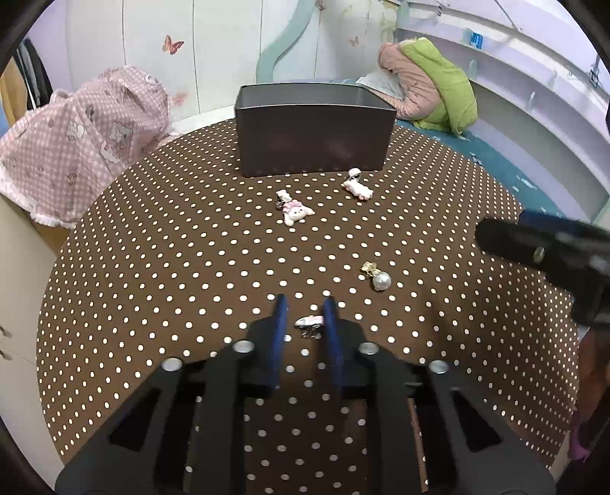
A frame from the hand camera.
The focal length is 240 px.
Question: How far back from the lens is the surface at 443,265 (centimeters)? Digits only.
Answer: 15.3

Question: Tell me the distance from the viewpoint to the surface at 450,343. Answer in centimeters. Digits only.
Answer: 11.6

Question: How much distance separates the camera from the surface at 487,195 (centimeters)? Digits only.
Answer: 22.1

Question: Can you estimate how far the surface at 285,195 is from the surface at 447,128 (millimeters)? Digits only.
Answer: 1398

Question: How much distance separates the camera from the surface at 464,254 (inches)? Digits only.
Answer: 6.3

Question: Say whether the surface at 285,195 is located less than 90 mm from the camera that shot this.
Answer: No

